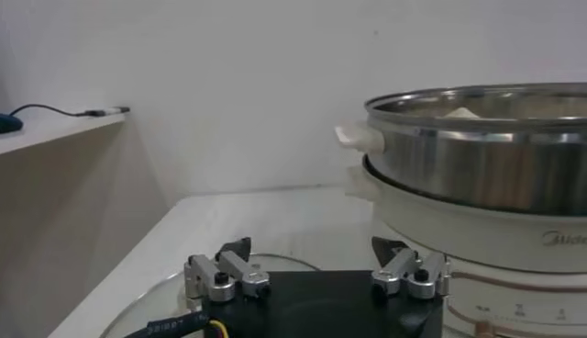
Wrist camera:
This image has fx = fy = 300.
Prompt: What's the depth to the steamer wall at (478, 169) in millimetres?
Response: 238 millimetres or so.

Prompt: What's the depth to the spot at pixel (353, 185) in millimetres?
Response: 363 millimetres or so.

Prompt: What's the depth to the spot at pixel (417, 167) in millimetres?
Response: 274 millimetres or so.

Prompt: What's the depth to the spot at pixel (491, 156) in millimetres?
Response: 231 millimetres or so.

